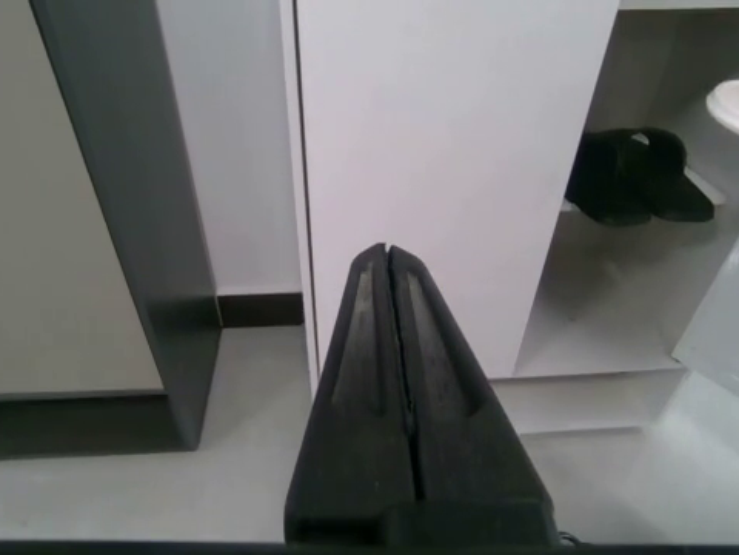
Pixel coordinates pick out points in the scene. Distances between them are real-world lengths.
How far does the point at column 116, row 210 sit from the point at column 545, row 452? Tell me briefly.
It comes to 63.2 cm.
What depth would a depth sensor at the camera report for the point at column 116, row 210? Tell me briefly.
47.0 cm, roughly.
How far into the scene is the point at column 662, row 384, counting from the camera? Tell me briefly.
It's 69.4 cm away.
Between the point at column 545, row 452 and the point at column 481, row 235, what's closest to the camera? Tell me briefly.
the point at column 481, row 235
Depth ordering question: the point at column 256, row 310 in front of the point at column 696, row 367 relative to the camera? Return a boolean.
False
